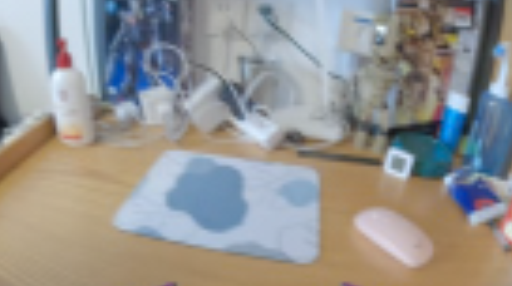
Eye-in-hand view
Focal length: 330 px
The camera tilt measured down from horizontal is 27°.
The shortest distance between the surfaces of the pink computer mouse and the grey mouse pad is 4.7 cm.
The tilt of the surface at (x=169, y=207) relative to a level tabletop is 1°.
